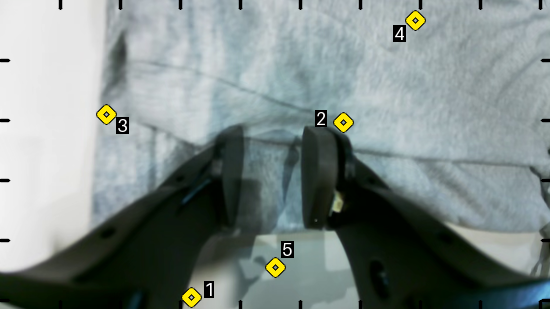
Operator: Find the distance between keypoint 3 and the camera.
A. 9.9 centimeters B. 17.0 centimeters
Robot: A.
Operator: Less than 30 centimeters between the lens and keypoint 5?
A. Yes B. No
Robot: A.
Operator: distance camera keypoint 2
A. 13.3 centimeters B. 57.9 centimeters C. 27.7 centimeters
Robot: A.
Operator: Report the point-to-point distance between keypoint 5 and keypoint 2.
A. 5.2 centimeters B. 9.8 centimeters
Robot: B.
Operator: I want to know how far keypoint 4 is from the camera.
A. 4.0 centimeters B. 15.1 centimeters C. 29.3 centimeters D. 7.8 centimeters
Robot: B.
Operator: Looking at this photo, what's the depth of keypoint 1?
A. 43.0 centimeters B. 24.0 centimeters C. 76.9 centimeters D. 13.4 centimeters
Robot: D.
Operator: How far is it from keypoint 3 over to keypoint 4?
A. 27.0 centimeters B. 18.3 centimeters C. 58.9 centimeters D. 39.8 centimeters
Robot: B.
